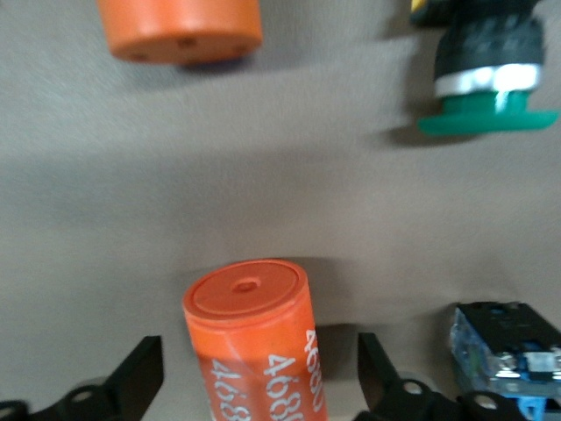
From the fingertips, the distance to the orange cylinder at x=259, y=346 comes to 0.062 m.
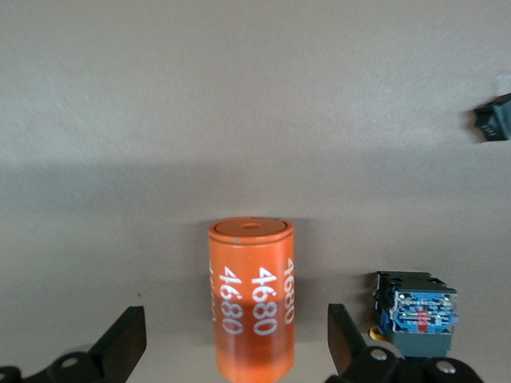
From the fingertips, the distance to the orange cylinder at x=251, y=303 comes to 0.017 m.
